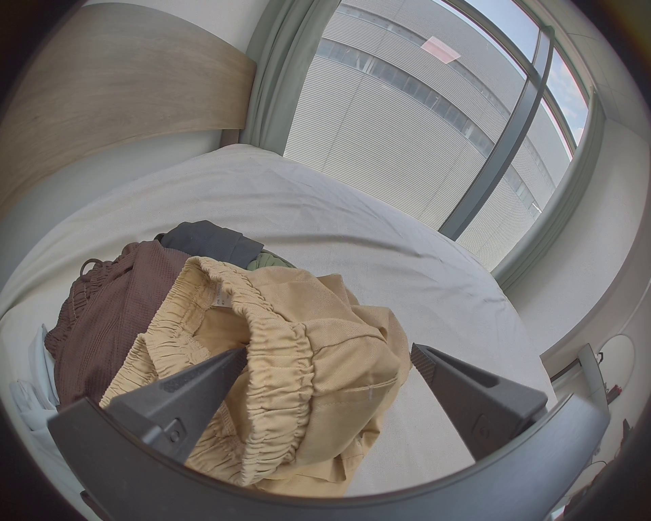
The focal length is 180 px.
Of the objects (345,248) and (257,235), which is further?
(345,248)

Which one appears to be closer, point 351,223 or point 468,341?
point 468,341

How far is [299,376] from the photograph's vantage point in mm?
71

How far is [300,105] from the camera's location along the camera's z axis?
82.2cm

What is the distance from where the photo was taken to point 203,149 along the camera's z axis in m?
0.65

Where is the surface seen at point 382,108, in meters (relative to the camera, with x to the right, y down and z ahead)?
(0.343, -0.901, 0.811)

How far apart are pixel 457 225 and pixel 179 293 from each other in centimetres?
154.8

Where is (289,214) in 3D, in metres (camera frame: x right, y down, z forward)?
(-0.091, -0.117, 0.437)

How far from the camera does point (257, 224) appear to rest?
0.35 metres

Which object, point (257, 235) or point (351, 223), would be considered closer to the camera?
point (257, 235)

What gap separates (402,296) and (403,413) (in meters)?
0.24

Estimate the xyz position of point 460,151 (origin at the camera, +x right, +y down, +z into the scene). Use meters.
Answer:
(0.939, -0.760, 0.904)

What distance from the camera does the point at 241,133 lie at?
81.3 cm

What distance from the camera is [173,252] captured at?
168mm

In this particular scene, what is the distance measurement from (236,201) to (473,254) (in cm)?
163.0

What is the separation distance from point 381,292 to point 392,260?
0.15 metres

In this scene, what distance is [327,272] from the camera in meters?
0.34

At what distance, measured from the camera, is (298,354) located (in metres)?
0.08

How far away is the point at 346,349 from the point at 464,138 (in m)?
1.49

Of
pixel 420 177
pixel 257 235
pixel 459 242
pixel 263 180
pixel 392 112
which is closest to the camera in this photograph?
pixel 257 235

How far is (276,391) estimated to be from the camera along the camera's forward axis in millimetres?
63

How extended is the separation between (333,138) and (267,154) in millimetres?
417

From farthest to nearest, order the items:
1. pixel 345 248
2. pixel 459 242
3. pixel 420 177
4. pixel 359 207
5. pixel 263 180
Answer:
pixel 459 242, pixel 420 177, pixel 359 207, pixel 263 180, pixel 345 248
